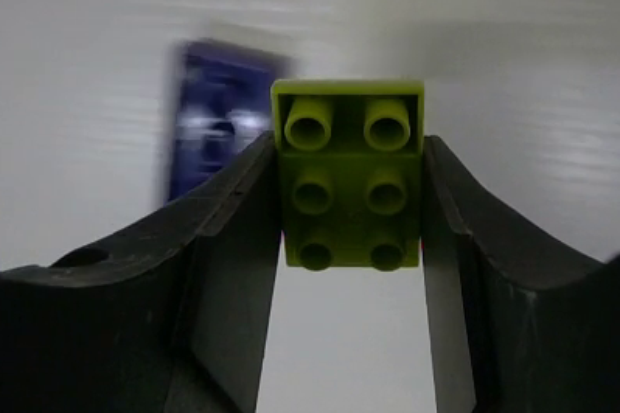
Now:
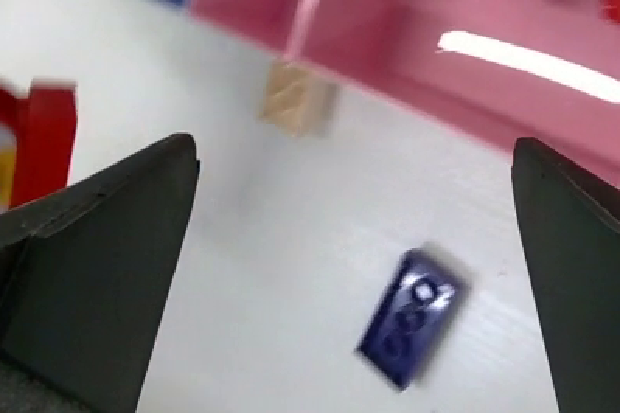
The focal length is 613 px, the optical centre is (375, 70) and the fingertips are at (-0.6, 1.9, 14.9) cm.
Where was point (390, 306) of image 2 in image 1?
[186, 126]
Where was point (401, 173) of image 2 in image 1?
out of view
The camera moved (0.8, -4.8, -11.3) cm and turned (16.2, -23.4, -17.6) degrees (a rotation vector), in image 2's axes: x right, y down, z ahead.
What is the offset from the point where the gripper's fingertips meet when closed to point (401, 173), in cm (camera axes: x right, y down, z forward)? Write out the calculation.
Match in image 1: out of view, so can't triangulate
Depth ≈ 32.1 cm
Right of the camera = (x - centre x) · depth / focal length = (401 - 375) · 32.1 / 613 = 1.4 cm
Down from the camera = (y - centre y) · depth / focal length = (173 - 70) · 32.1 / 613 = 5.4 cm
Offset = (right, down, depth) - fingertips = (1.4, 5.4, 32.1) - (-0.6, 1.9, 14.9) = (2.0, 3.5, 17.2) cm
Between the fingers? no
